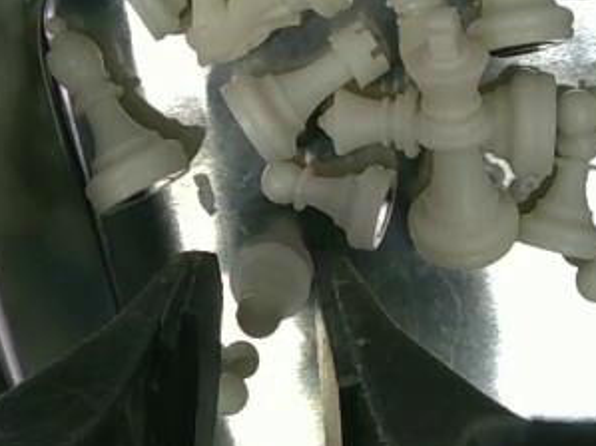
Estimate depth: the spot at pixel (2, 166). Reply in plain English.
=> 14.1 cm from the camera.
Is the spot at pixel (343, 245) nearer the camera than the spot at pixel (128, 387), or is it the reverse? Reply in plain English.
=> The spot at pixel (128, 387) is nearer the lens.
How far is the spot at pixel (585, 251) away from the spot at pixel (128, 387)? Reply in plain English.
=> It comes to 9.4 cm.
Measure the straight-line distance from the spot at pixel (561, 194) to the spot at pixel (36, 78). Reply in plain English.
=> Straight line: 9.9 cm.
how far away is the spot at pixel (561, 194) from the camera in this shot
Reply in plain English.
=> It's roughly 15.3 cm from the lens.
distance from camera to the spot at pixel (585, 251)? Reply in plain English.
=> 15.3 cm.
